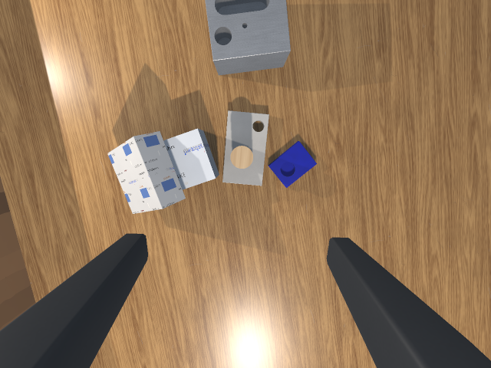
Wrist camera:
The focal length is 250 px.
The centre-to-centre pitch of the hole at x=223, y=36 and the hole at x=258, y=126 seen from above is 12cm.
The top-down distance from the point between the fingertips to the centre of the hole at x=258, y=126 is 8cm.
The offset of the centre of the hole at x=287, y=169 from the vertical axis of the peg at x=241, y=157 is 8cm.
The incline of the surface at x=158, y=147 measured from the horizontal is 50 deg.
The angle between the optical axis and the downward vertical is 8 deg.
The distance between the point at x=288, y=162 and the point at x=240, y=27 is 21cm.
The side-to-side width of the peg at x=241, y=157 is 3cm.
